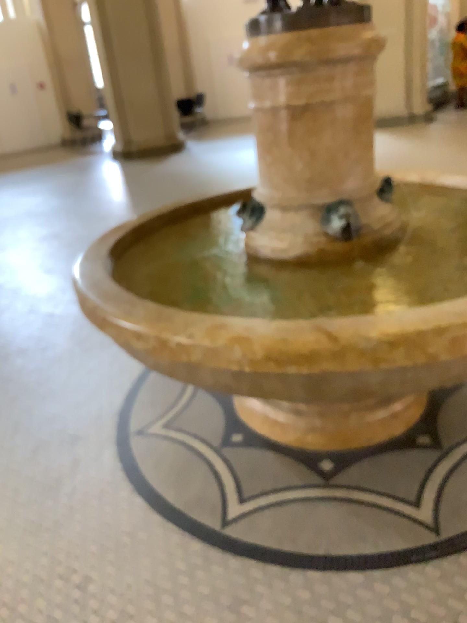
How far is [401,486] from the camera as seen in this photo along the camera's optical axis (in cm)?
189

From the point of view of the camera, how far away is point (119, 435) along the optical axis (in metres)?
2.37

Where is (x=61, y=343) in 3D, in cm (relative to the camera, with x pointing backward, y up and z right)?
(-331, -21, -108)

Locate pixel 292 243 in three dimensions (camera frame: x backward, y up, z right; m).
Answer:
(-1.94, 0.24, 0.21)

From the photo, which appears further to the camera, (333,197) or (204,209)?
(204,209)

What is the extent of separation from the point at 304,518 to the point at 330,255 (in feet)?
3.03

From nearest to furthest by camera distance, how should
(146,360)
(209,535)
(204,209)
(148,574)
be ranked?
(146,360), (148,574), (209,535), (204,209)

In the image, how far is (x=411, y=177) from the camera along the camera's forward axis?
2783 millimetres

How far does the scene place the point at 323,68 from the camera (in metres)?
1.72

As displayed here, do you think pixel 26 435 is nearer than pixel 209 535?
No

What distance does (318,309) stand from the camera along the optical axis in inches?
71.4

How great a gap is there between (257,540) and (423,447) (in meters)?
0.76

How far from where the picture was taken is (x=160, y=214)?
8.80 feet

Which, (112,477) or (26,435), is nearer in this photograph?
(112,477)

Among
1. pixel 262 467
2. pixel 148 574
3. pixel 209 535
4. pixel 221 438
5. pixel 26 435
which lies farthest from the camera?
pixel 26 435

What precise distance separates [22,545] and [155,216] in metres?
1.56

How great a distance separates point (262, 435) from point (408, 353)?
3.46 ft

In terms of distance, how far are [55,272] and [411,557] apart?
373 cm

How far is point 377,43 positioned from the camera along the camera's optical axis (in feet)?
5.78

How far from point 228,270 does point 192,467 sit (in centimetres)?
83

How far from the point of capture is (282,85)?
1779mm

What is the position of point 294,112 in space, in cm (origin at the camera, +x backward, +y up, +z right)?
(-181, 67, 20)

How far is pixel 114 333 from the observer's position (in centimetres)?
160
